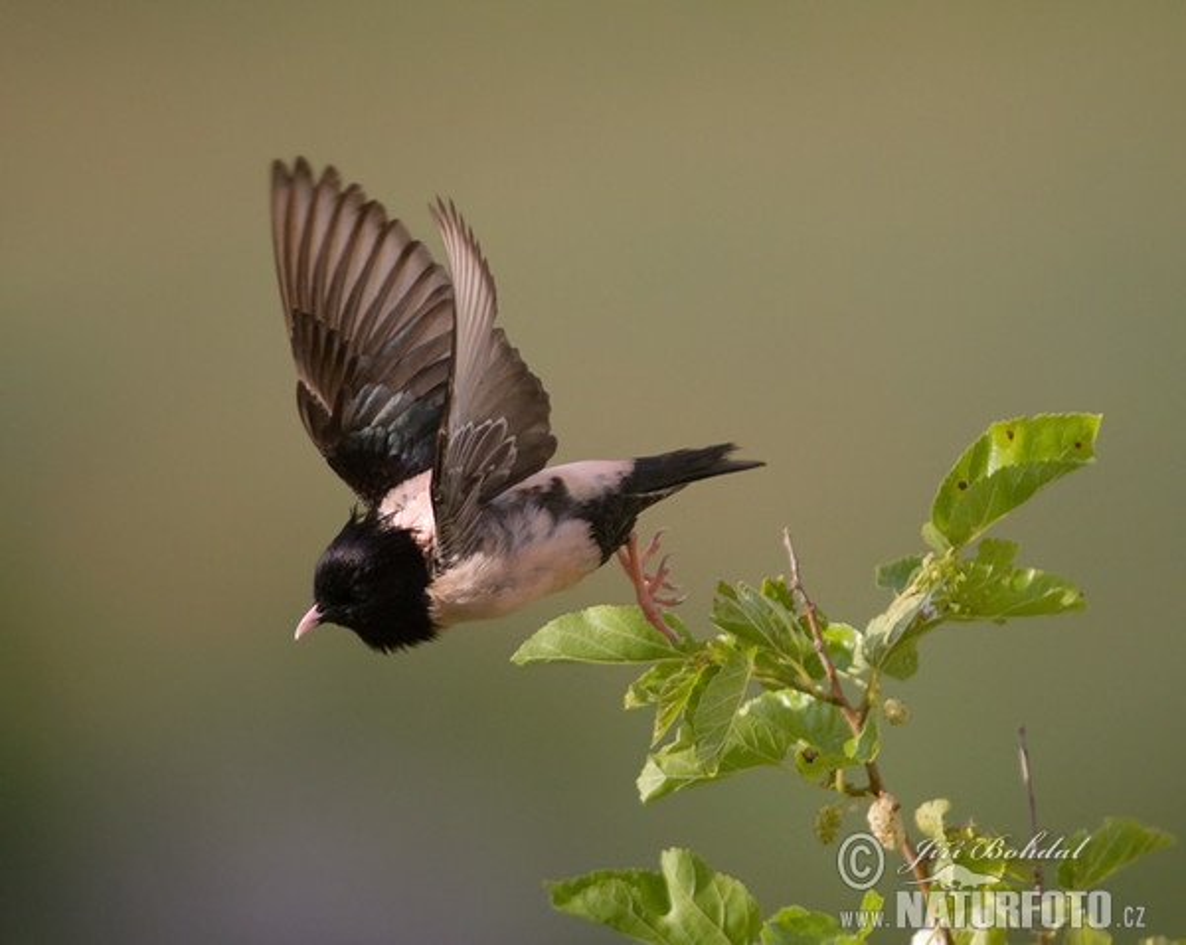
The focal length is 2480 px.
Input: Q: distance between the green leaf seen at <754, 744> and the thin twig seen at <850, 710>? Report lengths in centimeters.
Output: About 4.2 centimeters.
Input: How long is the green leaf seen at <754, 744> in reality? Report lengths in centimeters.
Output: Roughly 7.4 centimeters.
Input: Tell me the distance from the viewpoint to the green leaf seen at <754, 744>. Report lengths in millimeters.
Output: Estimated at 875 millimeters.
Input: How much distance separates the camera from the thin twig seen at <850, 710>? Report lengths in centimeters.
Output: The camera is 85.2 centimeters from the thin twig seen at <850, 710>.
